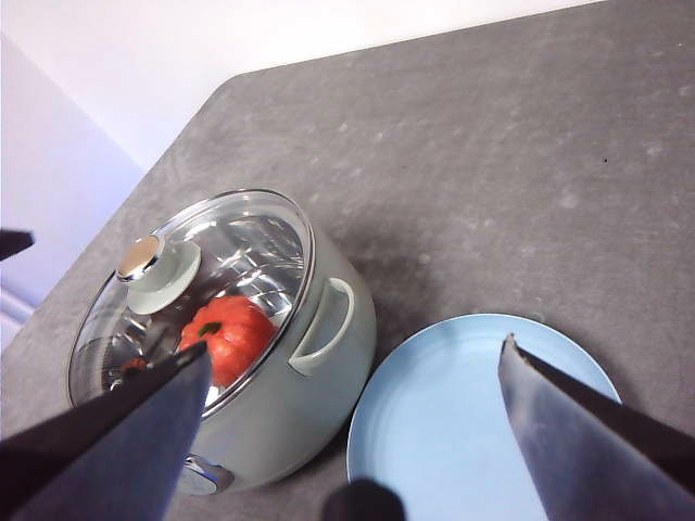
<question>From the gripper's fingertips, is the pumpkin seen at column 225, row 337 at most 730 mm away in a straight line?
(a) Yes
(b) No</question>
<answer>(a) Yes</answer>
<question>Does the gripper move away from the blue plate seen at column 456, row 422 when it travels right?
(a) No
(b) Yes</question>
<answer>(a) No</answer>
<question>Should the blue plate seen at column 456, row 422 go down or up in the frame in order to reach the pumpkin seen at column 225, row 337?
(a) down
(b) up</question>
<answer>(b) up</answer>
